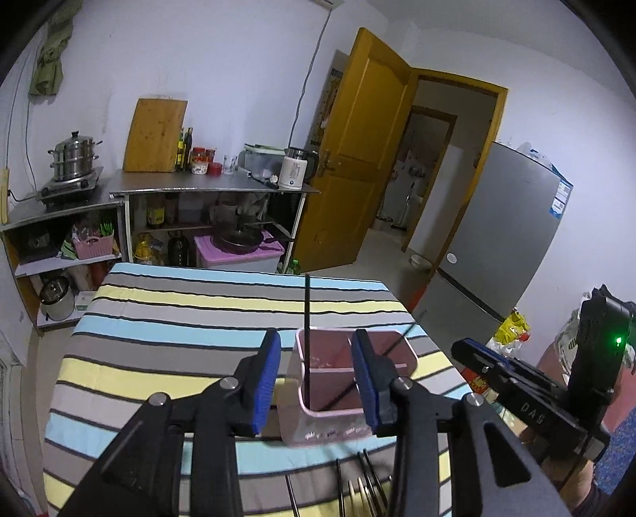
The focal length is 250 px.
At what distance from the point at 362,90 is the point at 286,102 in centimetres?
53.2

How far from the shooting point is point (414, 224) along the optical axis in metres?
3.01

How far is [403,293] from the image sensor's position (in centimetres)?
220.0

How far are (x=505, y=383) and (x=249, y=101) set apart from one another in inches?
67.59

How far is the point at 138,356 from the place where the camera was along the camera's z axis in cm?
28.7

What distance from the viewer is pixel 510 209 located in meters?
0.85

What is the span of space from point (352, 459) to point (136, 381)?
0.32 metres

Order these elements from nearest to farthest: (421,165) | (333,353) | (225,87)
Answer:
(333,353) → (225,87) → (421,165)

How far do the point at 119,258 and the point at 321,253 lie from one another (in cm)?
148.7

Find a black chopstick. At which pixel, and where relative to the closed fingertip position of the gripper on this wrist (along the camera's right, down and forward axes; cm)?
(307, 338), offset (-0.6, 2.2, 7.6)

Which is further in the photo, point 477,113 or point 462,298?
point 477,113

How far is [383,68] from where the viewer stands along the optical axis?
1.23 m

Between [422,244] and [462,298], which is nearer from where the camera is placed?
[462,298]

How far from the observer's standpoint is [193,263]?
147.4cm

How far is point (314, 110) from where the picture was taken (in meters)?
1.55

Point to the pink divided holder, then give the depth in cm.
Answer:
[338, 424], 23.9 cm

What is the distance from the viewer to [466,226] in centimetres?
104.3

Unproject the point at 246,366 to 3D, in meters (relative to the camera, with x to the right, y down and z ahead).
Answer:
(-0.028, 0.038, 0.092)

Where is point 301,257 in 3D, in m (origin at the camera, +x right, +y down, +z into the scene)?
(-0.096, -0.123, 1.856)

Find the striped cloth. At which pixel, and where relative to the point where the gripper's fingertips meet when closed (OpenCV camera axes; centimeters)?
(159, 318), offset (-27.2, 4.5, 23.3)

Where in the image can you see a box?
[354, 392]
